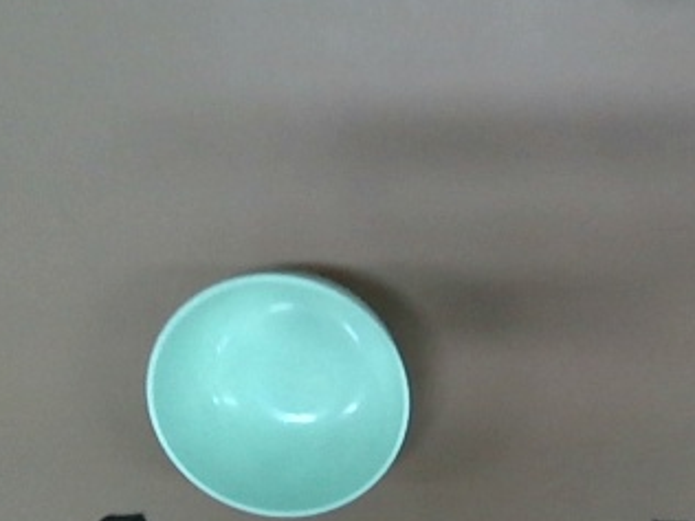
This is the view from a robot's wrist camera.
camera range to pixel (210, 500): 532 mm
camera range to pixel (691, 388): 463 mm
camera range to pixel (614, 223): 443 mm
camera range to pixel (328, 418): 490 mm
camera range to pixel (258, 27): 442 mm
camera range to pixel (632, 132): 428 mm
pixel (56, 506) z-depth: 548 mm
dist pixel (328, 418) to pixel (258, 27): 217 mm
